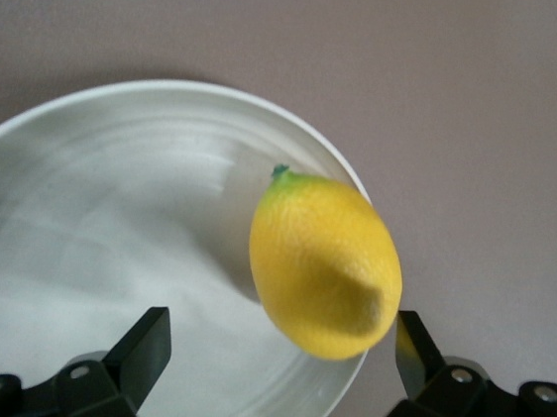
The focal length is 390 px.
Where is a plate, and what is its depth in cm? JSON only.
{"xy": [125, 186], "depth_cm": 15.3}
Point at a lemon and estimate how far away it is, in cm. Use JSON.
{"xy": [323, 256], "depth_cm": 13.9}
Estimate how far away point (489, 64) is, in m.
0.22
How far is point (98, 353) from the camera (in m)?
0.16
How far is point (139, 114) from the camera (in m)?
0.14
